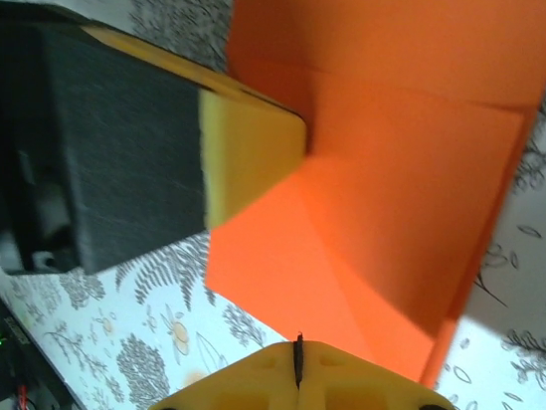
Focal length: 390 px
How much distance separates the camera from the spot at pixel column 374, row 214? -> About 4.4in.
Which is the far one, the spot at pixel column 12, row 89 or the spot at pixel column 452, row 378? -> the spot at pixel column 452, row 378
How far is the spot at pixel column 397, row 32 to the spot at pixel column 374, row 214? -> I get 1.9in.
Quick one: depth of the spot at pixel column 231, row 205? -> About 4.0in.
How much extra depth does the spot at pixel column 350, row 331 have over the spot at pixel column 487, row 87? -> Looks like 1.5in.
What distance is the spot at pixel column 397, row 32 from the camera at? -> It's about 3.9in away.
What's the distance between the spot at pixel column 350, row 331 and the spot at pixel column 231, row 205? -> That's roughly 2.4in.
